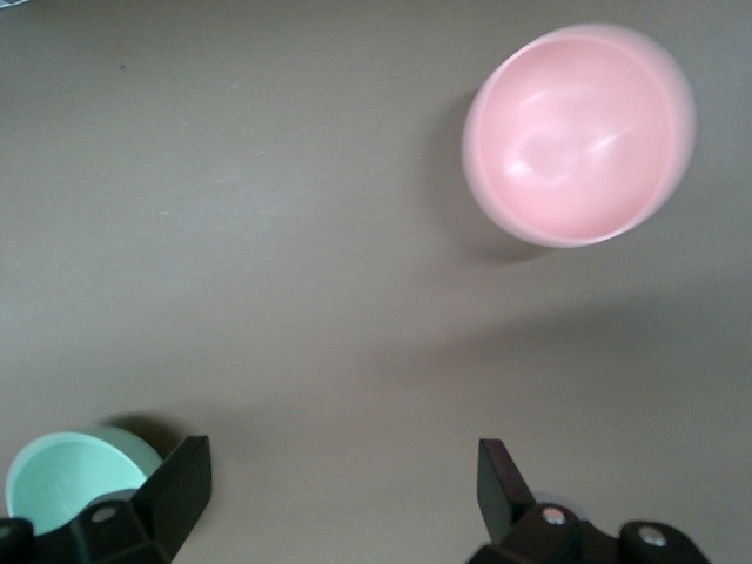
how far is the pink bowl at column 578, row 143 in front of gripper along the direction its pointing
Answer in mm. 185
up or down in the cam view to aim at the pink bowl at column 578, row 143 up
For the pink bowl at column 578, row 143, what's the left/right correction for the gripper, in mm? right by 159
